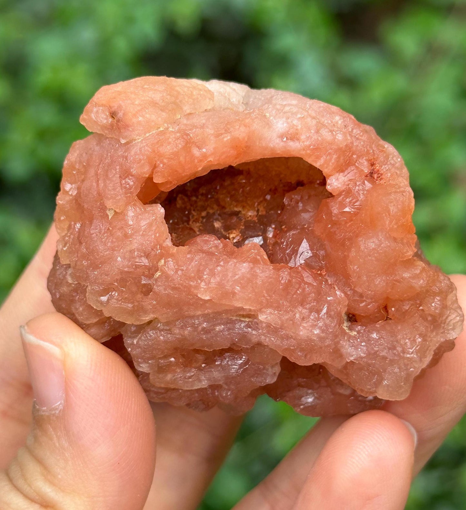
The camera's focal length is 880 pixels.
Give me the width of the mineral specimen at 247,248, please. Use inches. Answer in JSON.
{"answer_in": 2.6}
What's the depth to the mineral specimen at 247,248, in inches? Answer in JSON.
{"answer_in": 5.3}
